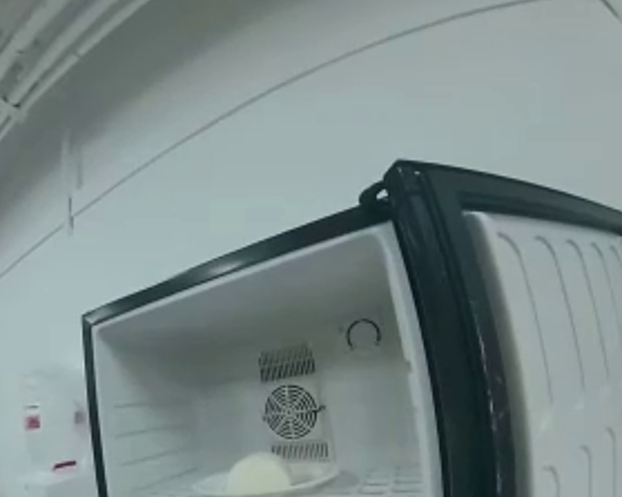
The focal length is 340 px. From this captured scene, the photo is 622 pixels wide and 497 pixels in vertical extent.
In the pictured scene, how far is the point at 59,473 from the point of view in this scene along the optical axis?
0.852 meters

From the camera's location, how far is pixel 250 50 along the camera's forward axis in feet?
4.616

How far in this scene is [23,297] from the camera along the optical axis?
4.850 ft

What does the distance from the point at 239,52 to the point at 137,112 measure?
1.916ft

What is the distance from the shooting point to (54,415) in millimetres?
964

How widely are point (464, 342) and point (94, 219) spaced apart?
1.665 m

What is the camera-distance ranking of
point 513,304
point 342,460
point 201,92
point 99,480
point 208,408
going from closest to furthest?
point 513,304 < point 99,480 < point 342,460 < point 208,408 < point 201,92

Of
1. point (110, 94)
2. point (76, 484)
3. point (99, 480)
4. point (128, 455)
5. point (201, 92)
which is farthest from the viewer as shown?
point (110, 94)

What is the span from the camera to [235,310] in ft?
1.322

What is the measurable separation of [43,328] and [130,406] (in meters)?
1.504

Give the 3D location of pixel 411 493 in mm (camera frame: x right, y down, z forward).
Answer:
(110, 220, 272)

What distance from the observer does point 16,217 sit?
1.726 m

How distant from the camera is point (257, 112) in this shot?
1.282m

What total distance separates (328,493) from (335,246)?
0.247m

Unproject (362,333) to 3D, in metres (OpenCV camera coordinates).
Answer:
(0.074, 0.113, 0.468)

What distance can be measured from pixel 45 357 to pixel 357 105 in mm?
1773

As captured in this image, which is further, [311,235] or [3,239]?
[3,239]

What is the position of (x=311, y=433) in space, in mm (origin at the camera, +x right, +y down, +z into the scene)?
(12, 257, 436)

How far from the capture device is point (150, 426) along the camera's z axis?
386mm

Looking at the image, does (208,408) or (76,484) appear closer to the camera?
(208,408)

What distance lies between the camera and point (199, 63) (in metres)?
1.494

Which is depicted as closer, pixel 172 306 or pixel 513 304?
pixel 513 304

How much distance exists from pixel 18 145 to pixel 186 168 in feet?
6.112
